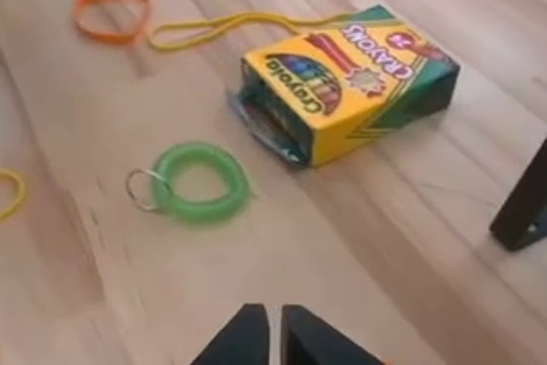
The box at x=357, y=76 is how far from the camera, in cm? ~28.3 cm
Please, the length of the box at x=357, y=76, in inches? ~4.4 in
